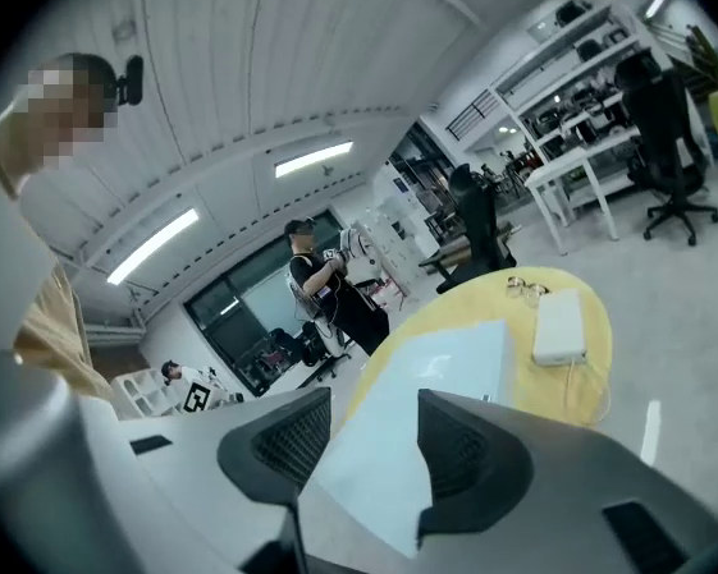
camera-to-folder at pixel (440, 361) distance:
0.3 m
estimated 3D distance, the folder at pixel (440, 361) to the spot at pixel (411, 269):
3.7 m
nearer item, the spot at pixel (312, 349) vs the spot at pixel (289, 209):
the spot at pixel (312, 349)
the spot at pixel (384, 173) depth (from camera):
4.6 m
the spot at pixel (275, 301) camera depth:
3.6 m
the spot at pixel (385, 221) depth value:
3.8 m
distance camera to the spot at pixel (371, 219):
3.7 m
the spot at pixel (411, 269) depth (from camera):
3.8 m
